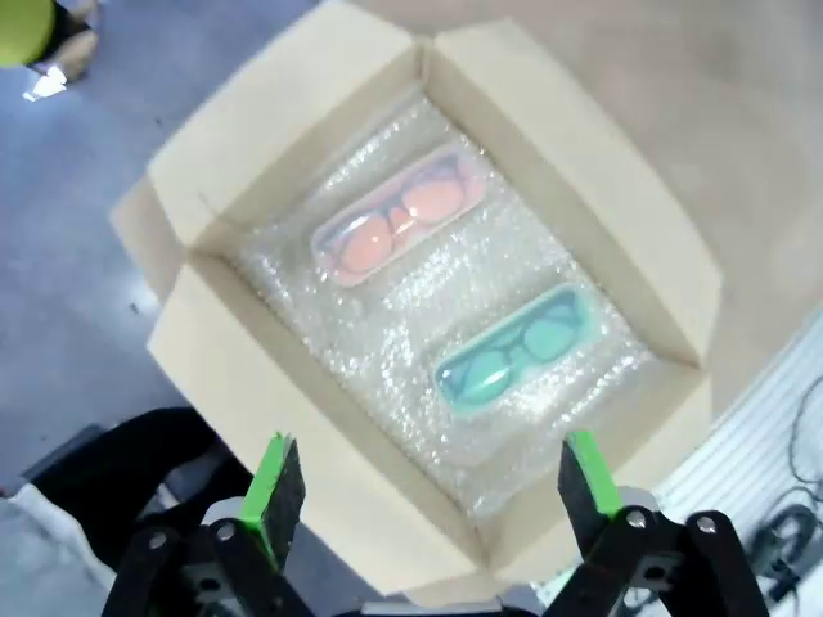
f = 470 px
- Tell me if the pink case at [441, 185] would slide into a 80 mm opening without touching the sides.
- Yes.
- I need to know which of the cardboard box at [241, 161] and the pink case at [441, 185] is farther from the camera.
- The pink case.
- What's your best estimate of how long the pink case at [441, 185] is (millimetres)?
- 171 mm.
